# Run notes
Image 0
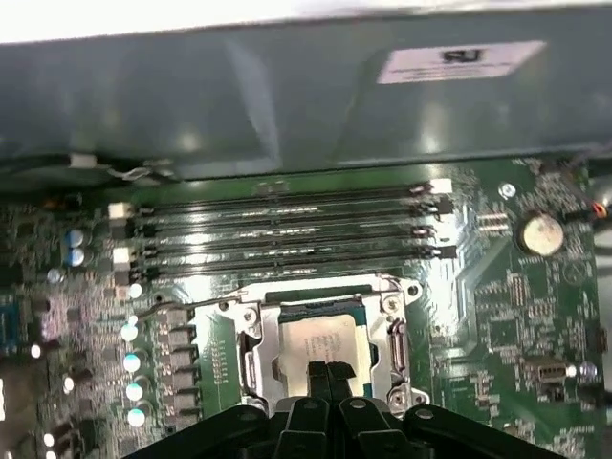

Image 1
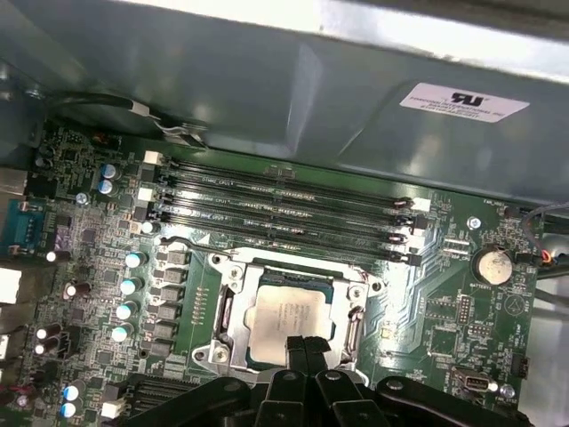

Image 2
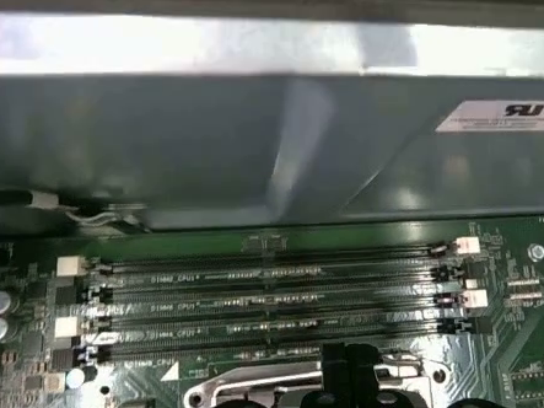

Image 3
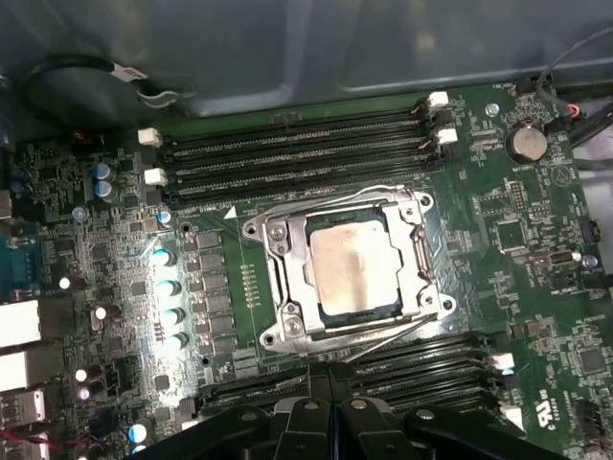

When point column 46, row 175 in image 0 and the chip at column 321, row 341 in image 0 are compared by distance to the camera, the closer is point column 46, row 175 in image 0.
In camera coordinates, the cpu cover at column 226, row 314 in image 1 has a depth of 19.9 cm.
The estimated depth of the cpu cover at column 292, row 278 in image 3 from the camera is 18.7 cm.
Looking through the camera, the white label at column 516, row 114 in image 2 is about 9.7 cm away.
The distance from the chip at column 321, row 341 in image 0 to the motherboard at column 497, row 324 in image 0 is 9.1 cm.
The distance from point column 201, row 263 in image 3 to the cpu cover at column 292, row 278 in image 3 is 4.4 cm.
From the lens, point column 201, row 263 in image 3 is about 18.3 cm away.
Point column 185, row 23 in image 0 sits 6.4 cm from the camera.
